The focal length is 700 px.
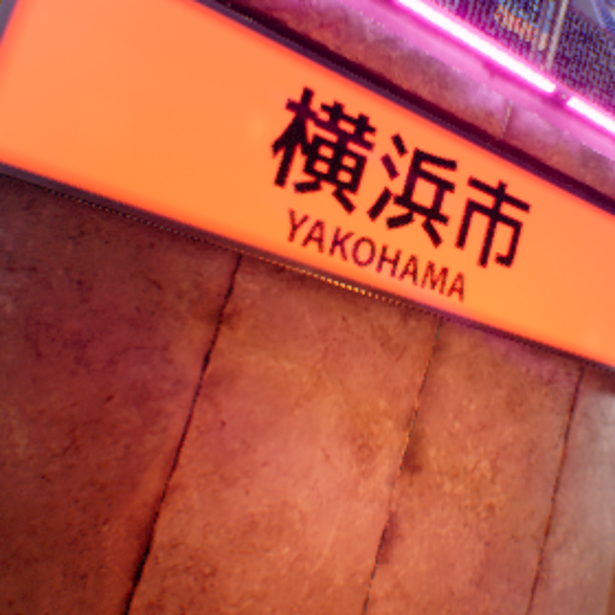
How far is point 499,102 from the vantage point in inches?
243

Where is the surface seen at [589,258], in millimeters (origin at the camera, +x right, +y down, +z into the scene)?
(2963, -528, 6983)

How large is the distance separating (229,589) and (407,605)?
1743mm

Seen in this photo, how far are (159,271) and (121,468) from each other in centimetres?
139

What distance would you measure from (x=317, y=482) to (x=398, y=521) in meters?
0.95

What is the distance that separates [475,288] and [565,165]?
1627 mm

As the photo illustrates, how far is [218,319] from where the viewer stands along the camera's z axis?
5470mm

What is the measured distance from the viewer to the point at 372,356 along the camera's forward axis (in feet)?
20.0

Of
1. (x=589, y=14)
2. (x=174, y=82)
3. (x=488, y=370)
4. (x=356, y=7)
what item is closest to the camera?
(x=174, y=82)

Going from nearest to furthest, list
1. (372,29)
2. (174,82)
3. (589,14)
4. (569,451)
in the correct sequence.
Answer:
(174,82), (372,29), (569,451), (589,14)

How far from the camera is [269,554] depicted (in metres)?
5.88

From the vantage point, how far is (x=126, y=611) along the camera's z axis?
17.9ft

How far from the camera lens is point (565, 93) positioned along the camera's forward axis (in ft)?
23.7

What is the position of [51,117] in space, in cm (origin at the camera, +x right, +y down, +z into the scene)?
(-160, -125, 465)

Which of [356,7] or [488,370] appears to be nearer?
[356,7]

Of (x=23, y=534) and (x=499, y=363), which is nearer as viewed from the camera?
(x=23, y=534)

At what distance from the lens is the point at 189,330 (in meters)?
5.38

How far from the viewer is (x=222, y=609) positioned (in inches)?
227

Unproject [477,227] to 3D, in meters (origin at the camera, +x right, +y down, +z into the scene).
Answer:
(1.59, -0.76, 6.28)

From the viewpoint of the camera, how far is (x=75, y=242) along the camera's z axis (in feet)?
16.3

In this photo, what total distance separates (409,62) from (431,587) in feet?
15.4

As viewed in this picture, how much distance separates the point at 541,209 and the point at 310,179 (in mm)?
2535
